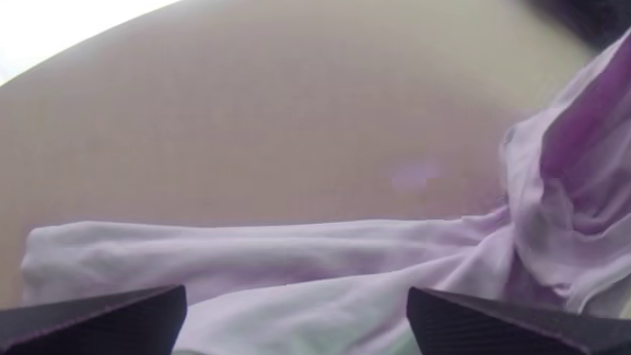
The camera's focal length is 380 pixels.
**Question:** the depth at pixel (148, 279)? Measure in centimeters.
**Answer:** around 24.7 cm

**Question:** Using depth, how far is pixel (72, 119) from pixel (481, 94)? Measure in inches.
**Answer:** around 16.9 in

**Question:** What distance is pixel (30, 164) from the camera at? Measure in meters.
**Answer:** around 0.291 m

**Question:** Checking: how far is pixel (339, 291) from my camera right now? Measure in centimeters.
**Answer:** around 21.6 cm

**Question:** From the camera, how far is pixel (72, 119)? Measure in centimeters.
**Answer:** around 31.5 cm

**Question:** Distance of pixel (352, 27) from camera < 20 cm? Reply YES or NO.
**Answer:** NO

